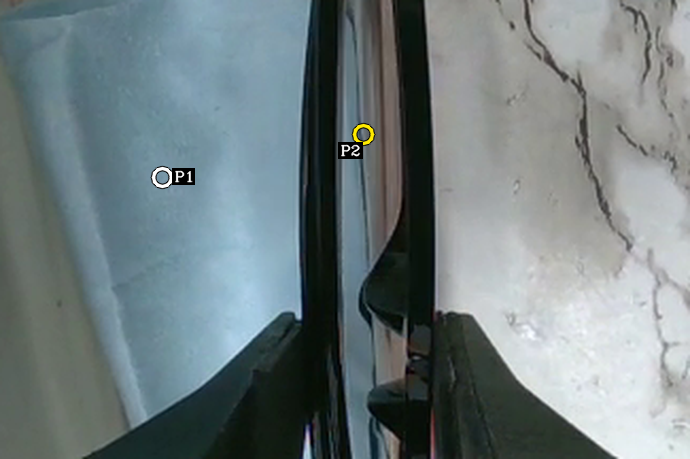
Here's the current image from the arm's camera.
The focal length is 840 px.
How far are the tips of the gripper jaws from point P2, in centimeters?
3.5 centimeters
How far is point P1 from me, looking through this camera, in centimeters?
16.9 centimeters
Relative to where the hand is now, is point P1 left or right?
left
